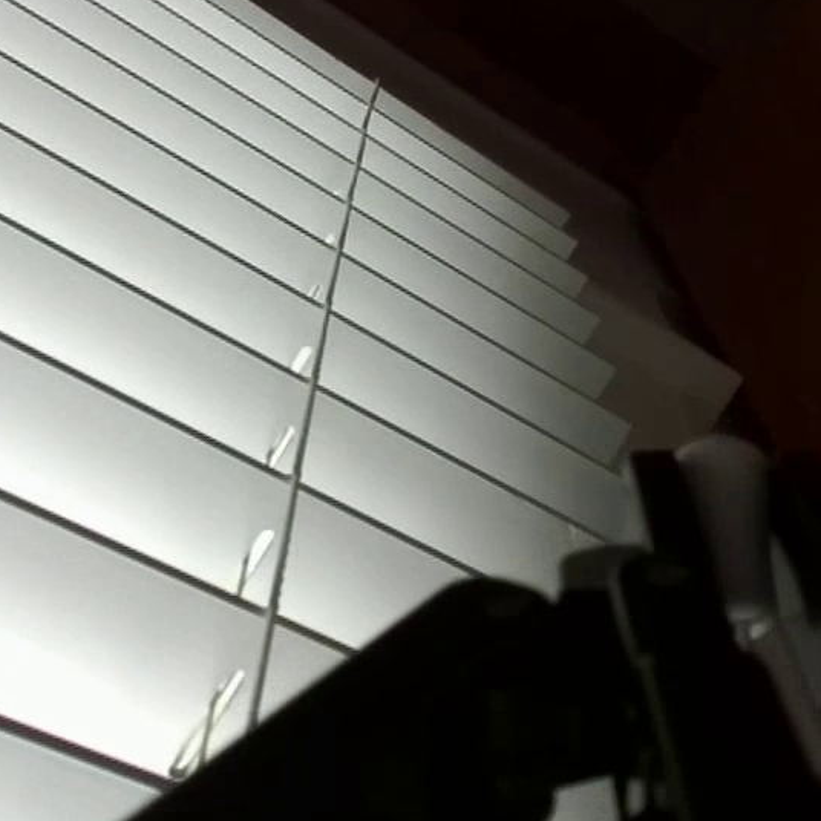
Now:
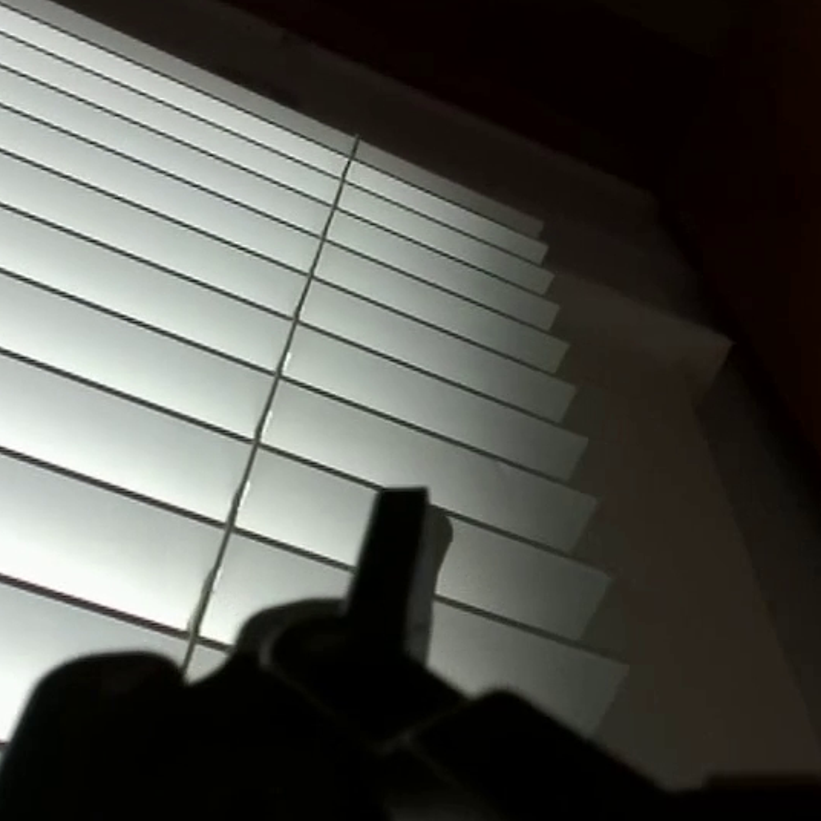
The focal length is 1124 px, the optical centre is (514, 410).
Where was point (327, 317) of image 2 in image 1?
[361, 309]
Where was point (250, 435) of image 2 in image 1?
[283, 467]
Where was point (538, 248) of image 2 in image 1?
[567, 244]
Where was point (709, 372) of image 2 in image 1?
[714, 413]
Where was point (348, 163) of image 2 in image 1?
[368, 113]
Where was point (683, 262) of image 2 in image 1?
[663, 276]
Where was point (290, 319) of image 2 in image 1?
[322, 307]
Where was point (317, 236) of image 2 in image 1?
[343, 201]
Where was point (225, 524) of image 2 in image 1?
[271, 599]
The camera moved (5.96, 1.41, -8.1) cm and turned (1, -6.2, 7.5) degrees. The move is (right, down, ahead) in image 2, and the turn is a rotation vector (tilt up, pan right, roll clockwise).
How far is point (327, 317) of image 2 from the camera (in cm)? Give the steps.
Match in image 1: (361, 309)
Lens distortion: small
Corrected for the turn = (361, 309) rotated by (-1, 6.2, -7.5) degrees = (473, 342)
Shift in x = 473 - 327 = 146 px
Pixels from centre = 473 - 514 = -41 px
Depth = (focal length * move right - pixels from centre * move ahead) / shift = (1124 * 5.96 - (-41) * (-8.1)) / 146 = (6699.04 - 332.1) / 146 = 6366.94 / 146 = 43.6 cm
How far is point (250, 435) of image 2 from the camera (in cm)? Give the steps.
Match in image 1: (283, 467)
Lens distortion: small
Corrected for the turn = (283, 467) rotated by (-1, 6.2, -7.5) degrees = (417, 507)
Shift in x = 417 - 250 = 167 px
Pixels from centre = 417 - 514 = -97 px
Depth = (focal length * move right - pixels from centre * move ahead) / shift = (1124 * 5.96 - (-97) * (-8.1)) / 167 = (6699.04 - 785.7) / 167 = 5913.34 / 167 = 35.4 cm
